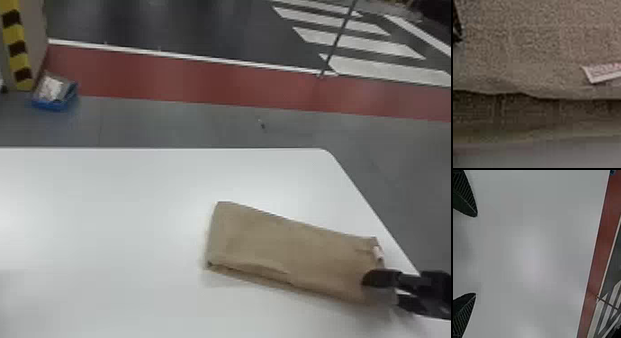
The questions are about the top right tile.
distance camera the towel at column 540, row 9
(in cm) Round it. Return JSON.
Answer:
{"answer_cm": 23}
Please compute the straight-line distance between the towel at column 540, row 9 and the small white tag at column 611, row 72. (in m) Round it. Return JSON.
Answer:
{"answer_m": 0.06}
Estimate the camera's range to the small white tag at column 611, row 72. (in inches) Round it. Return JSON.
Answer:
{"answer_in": 8}
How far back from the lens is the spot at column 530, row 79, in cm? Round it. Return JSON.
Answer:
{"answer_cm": 19}
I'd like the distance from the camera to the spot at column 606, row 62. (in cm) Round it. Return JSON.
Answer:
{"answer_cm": 21}
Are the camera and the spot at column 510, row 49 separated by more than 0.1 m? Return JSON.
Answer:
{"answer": true}
